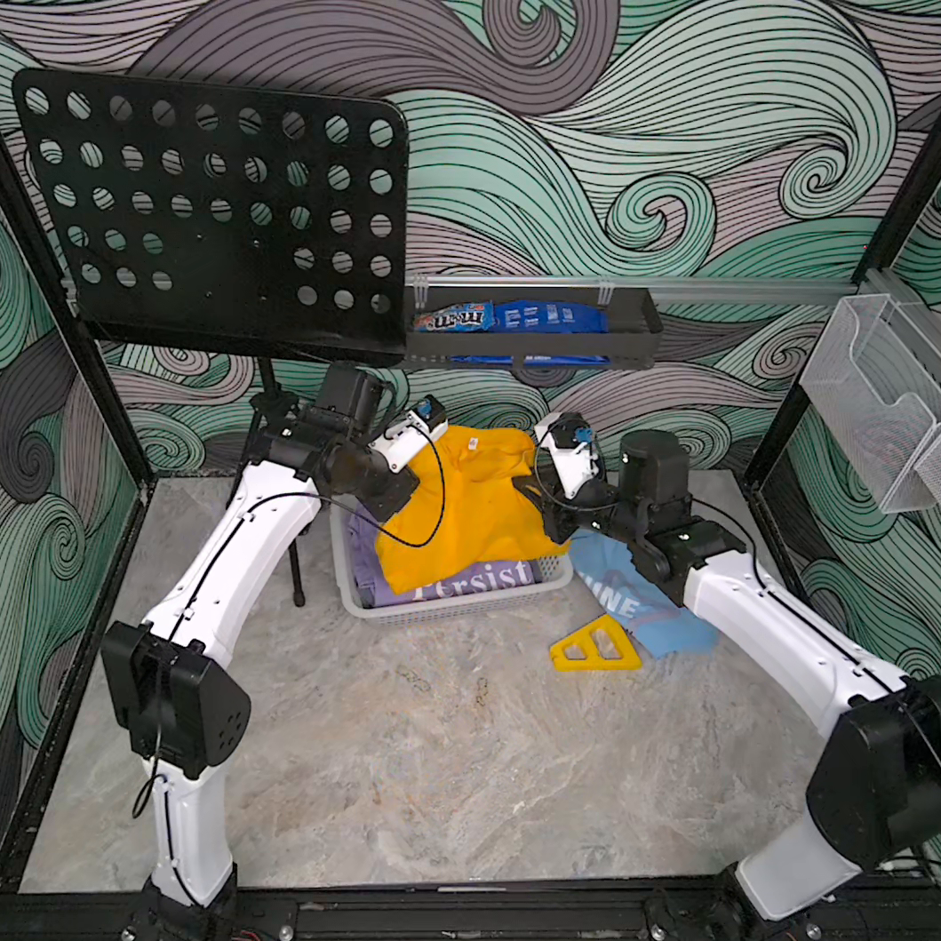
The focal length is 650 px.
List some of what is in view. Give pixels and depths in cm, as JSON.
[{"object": "yellow triangle ruler", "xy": [602, 644], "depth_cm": 99.8}, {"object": "blue snack packet", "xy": [525, 316], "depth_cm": 94.4}, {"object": "black perforated music stand", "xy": [268, 224], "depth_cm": 69.5}, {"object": "M&M's candy bag", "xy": [457, 318], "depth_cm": 93.2}]
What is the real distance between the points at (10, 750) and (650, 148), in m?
1.17
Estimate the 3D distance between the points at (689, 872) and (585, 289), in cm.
80.2
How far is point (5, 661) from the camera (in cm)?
87.4
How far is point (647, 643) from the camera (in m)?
0.98
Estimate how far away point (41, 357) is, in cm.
96.1
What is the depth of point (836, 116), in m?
0.81
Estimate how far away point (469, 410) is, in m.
1.18
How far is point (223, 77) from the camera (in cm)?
78.3
